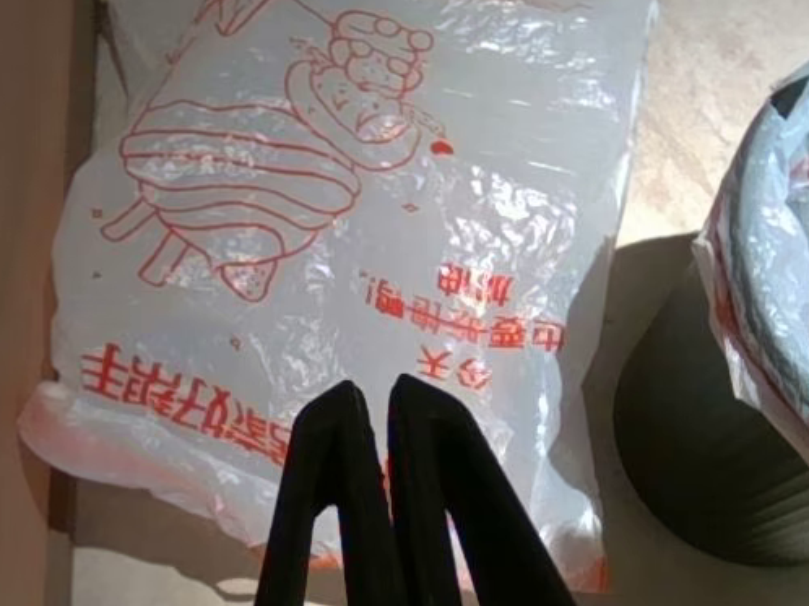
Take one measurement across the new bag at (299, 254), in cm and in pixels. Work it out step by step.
Physical span ≈ 37.0 cm
Endpoints: (61, 226), (605, 291)
Apparent span = √((605 - 61)² + (291 - 226)²) = 548 px
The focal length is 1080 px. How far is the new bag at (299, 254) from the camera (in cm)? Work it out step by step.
Distance = focal length × physical span / apparent span = 1080 × 37.0 / 548 = 72.9 cm
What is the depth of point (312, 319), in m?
0.667
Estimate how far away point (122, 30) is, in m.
0.845
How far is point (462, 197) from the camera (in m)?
0.724
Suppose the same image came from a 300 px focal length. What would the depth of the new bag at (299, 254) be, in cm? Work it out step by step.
Distance = focal length × physical span / apparent span = 300 × 37.0 / 548 = 20.3 cm
